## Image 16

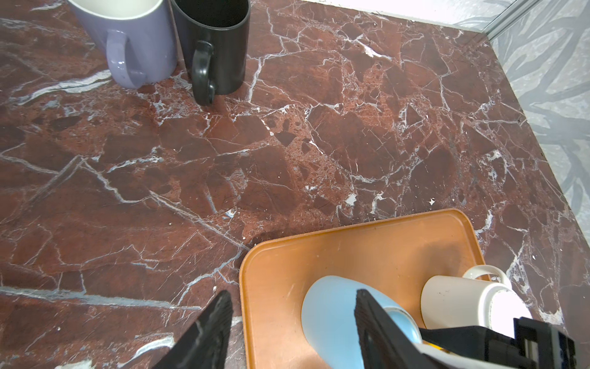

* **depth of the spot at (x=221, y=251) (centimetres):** 24.1
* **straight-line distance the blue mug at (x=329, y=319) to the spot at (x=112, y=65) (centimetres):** 30.3
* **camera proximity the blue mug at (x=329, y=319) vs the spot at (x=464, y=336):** spot at (x=464, y=336)
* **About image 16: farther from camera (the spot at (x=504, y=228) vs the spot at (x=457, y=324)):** spot at (x=504, y=228)
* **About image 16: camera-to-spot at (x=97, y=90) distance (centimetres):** 24.9
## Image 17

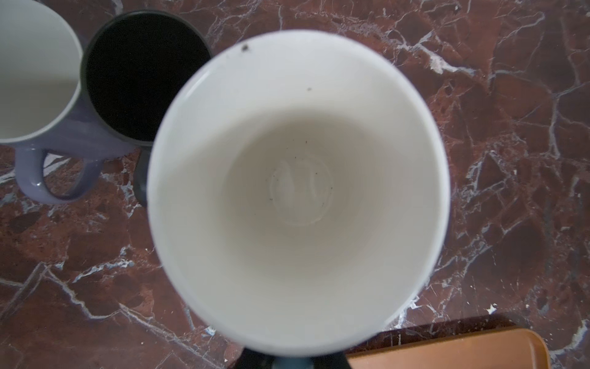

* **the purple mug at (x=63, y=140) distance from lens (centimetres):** 14.2
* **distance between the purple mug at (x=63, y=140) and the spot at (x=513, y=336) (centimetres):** 48.3
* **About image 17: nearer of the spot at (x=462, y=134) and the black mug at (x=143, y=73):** black mug at (x=143, y=73)
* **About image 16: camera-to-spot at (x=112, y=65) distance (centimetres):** 19.7
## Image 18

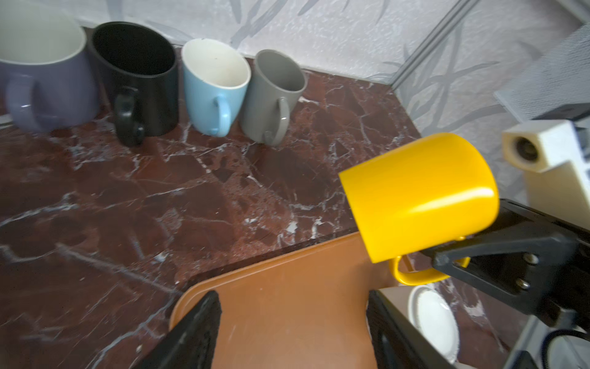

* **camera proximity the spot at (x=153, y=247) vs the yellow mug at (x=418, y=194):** yellow mug at (x=418, y=194)
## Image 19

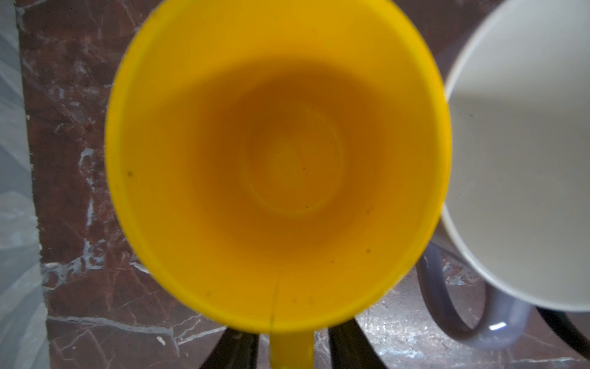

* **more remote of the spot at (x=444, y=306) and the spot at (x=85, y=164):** spot at (x=85, y=164)
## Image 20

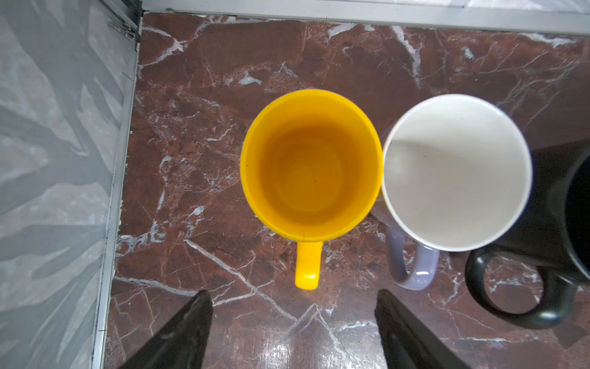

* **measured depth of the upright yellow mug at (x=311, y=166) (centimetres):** 20.8
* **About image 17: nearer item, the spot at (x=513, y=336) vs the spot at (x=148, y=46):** spot at (x=148, y=46)
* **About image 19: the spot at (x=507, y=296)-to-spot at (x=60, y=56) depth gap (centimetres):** 7.8
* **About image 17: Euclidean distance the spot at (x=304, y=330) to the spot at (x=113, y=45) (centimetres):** 18.8
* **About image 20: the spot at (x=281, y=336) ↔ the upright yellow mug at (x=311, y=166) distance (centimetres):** 16.5
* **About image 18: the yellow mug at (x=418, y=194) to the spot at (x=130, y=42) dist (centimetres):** 34.4
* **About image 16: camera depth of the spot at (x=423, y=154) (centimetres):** 38.0
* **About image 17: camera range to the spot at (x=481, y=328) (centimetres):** 25.0
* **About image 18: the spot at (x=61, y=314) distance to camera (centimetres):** 18.6
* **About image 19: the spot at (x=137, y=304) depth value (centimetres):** 16.4
